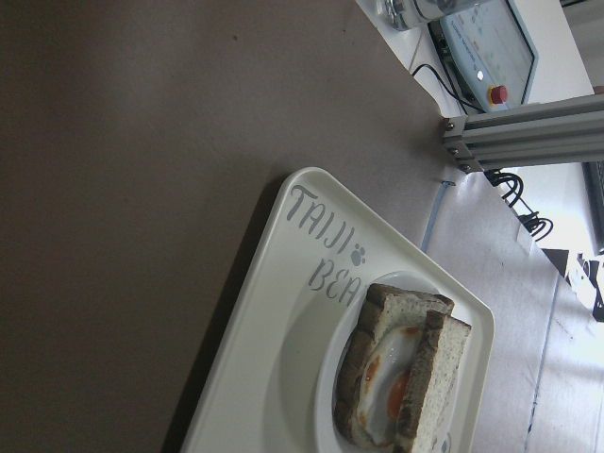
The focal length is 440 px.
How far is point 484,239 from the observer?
55.2cm

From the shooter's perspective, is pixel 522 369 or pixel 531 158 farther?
pixel 522 369

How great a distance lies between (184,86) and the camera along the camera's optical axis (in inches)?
10.61

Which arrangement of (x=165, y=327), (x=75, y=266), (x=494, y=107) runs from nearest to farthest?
(x=75, y=266) < (x=165, y=327) < (x=494, y=107)

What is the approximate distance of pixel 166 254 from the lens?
0.867 feet

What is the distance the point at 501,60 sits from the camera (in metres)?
0.73

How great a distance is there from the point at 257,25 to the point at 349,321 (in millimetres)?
242

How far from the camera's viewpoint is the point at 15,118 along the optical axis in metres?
0.21

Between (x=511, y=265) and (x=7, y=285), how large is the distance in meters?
0.59

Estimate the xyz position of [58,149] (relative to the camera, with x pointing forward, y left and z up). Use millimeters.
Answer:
(223, 124, 41)

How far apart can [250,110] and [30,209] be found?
0.15m

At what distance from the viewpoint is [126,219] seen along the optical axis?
0.25 metres

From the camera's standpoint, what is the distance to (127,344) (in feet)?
0.82

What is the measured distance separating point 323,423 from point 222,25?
1.010ft

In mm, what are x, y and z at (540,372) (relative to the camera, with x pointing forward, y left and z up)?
(699, -380, -229)

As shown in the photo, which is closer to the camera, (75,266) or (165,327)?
(75,266)

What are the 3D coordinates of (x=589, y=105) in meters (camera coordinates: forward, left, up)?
(0.380, -0.249, 0.108)

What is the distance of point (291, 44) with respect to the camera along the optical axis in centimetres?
32.7

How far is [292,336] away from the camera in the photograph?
0.34m

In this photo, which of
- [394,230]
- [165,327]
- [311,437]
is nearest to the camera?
[165,327]

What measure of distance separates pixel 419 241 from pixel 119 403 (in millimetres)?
315

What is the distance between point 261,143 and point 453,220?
0.28 m

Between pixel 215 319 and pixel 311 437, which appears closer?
pixel 215 319
